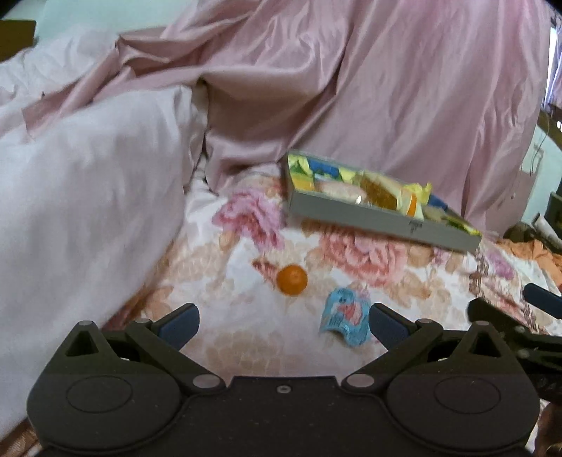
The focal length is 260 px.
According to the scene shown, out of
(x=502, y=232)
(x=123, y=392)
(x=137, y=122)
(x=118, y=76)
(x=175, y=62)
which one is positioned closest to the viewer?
(x=123, y=392)

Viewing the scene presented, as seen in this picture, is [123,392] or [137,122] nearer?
[123,392]

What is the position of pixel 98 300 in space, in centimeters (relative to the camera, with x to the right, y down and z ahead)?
(-12.9, 4.0, 14.6)

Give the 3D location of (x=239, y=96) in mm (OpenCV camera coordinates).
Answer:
(-71, -233, 370)

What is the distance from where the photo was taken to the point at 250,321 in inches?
10.10

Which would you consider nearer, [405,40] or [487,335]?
[487,335]

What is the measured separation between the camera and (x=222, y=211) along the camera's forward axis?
1.247ft

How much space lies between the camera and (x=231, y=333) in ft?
0.763

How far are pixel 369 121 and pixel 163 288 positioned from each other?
1.956 ft

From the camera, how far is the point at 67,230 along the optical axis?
0.126 metres

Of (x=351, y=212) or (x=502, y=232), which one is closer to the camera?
(x=351, y=212)

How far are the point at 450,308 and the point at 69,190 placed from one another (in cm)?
48.4

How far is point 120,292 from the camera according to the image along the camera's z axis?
0.170 metres

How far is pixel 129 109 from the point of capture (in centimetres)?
19.9

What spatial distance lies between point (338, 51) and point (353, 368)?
592 millimetres

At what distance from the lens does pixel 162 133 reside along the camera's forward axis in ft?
0.782

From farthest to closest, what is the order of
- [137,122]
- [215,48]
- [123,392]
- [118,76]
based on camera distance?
[215,48] > [118,76] > [137,122] > [123,392]

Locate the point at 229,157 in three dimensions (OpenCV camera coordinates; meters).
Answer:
(-0.096, -0.151, 0.442)

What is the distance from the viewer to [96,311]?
14.2 cm

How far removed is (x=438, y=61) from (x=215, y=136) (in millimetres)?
588

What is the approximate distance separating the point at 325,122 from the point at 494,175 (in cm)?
58.1

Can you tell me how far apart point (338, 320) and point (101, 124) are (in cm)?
29.8

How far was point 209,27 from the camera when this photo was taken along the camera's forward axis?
0.349 m
